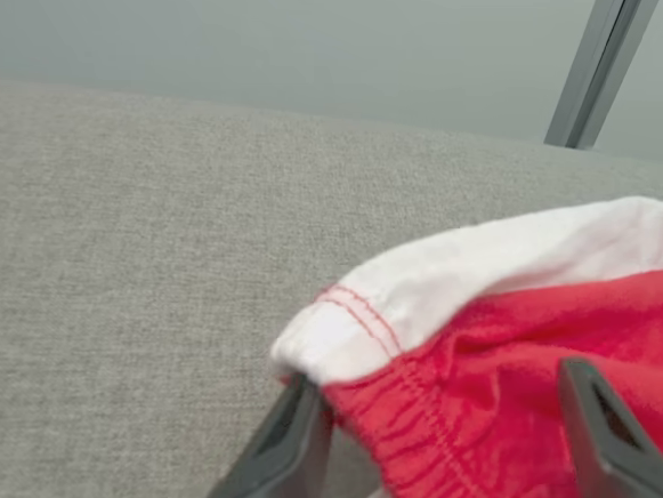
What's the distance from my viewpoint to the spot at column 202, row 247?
I'd estimate 19.4cm.
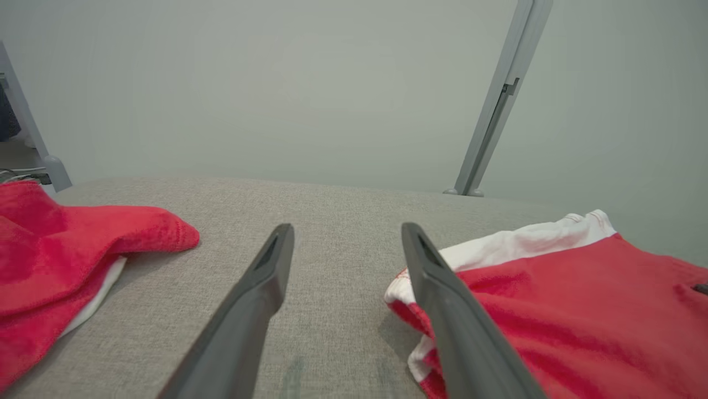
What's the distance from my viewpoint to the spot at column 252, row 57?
I'd estimate 50.9cm.
